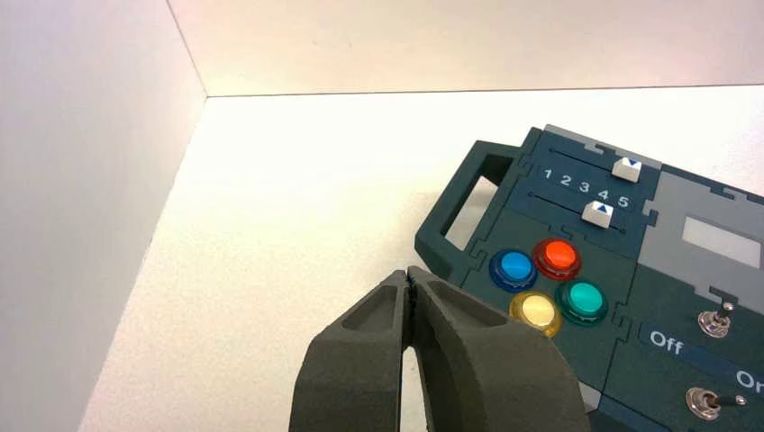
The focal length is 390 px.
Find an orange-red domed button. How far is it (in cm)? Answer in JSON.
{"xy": [555, 254], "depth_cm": 27.2}
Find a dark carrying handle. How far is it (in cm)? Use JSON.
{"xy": [489, 157], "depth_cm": 34.2}
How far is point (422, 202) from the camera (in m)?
0.421
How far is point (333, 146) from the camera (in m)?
0.472
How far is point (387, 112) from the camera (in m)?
0.504
